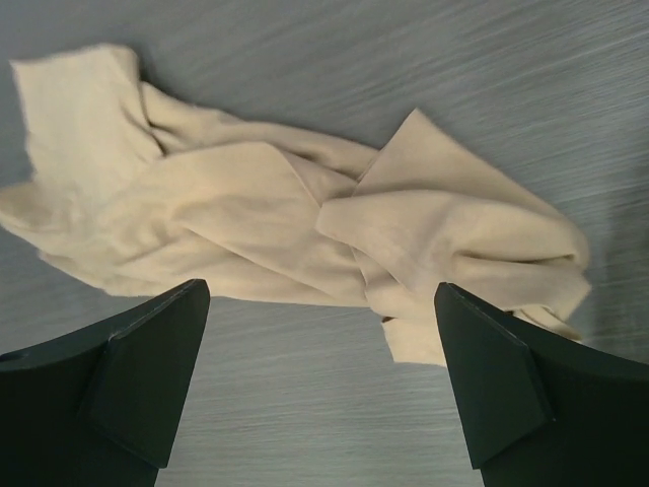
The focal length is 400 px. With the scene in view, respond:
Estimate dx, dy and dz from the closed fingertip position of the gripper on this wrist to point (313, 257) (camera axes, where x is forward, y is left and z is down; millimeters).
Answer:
(166, 7, -7)

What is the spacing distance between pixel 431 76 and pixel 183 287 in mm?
235

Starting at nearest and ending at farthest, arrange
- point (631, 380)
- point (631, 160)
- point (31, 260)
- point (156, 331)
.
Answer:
1. point (631, 380)
2. point (156, 331)
3. point (631, 160)
4. point (31, 260)

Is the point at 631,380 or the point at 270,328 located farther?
the point at 270,328

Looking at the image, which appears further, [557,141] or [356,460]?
[356,460]

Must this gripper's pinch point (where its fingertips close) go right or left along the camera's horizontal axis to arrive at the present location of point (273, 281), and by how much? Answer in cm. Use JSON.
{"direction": "left", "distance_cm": 4.2}

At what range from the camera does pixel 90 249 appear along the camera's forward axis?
37.4cm

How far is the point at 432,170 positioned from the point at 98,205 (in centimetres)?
29.7

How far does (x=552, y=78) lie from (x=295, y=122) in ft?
0.604

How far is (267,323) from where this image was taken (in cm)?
36.9

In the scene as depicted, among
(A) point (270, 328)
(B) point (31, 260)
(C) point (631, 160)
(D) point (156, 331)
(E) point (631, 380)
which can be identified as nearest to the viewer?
(E) point (631, 380)

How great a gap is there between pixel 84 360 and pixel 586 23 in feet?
1.036

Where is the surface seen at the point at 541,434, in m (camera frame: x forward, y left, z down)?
(0.077, -0.042, 0.038)

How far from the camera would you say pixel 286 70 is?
0.313 metres

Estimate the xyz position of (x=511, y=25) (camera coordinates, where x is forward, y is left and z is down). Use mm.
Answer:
(260, -123, -144)

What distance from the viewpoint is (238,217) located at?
13.09 inches

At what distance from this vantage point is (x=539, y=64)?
0.260 meters

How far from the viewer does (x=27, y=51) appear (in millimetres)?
387

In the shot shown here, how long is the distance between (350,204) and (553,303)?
15.1 centimetres

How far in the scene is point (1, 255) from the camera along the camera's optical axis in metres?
0.462

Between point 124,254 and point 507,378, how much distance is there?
14.15 inches

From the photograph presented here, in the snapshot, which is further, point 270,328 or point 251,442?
point 251,442

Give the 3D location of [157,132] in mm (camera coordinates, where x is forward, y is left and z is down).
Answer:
(331, 141, -93)

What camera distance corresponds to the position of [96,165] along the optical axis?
0.360 metres

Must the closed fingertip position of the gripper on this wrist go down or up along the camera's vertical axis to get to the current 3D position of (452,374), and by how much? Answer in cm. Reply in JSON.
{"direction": "down", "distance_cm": 2.5}

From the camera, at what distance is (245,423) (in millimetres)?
402

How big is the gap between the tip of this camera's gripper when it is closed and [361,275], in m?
0.160
